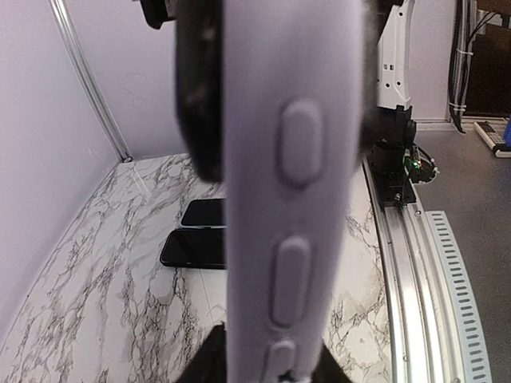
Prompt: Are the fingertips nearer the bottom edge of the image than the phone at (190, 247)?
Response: yes

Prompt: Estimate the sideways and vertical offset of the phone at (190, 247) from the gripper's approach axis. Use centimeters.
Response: 12.0 left; 17.3 down

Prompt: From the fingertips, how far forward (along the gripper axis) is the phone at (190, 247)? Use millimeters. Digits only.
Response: 299

